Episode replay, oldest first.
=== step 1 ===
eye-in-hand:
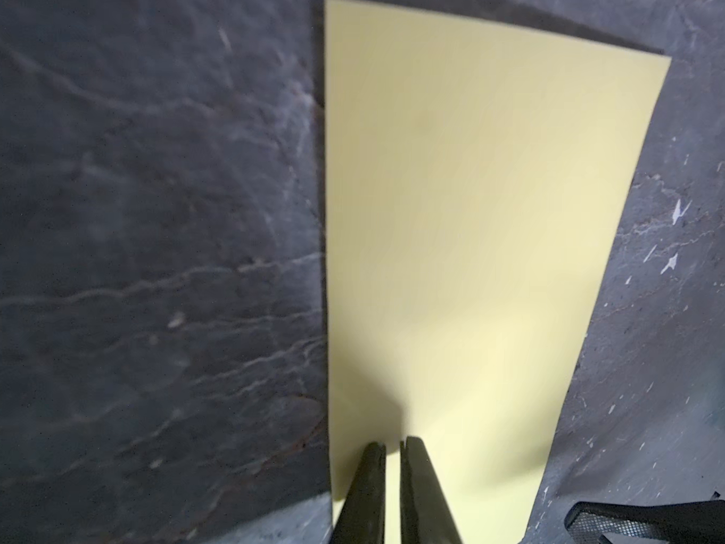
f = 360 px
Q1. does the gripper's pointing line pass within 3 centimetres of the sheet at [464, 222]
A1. no

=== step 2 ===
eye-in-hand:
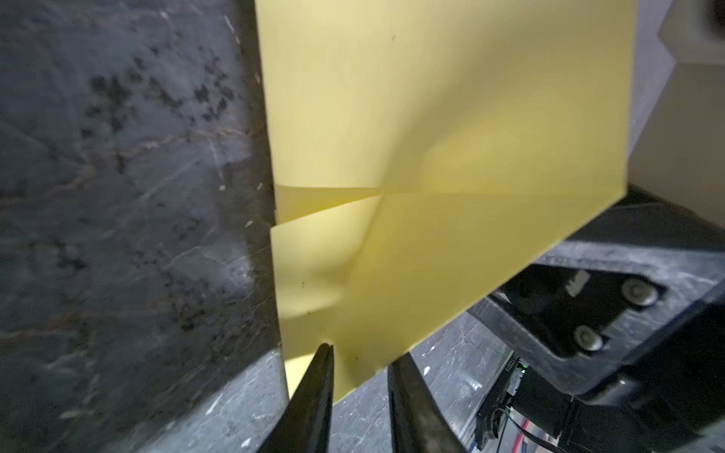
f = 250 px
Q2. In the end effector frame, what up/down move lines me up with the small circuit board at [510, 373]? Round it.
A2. down 25 centimetres

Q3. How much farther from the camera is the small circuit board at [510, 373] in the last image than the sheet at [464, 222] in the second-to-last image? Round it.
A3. 27 centimetres

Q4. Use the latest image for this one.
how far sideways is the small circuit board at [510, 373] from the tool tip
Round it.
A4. right 21 centimetres

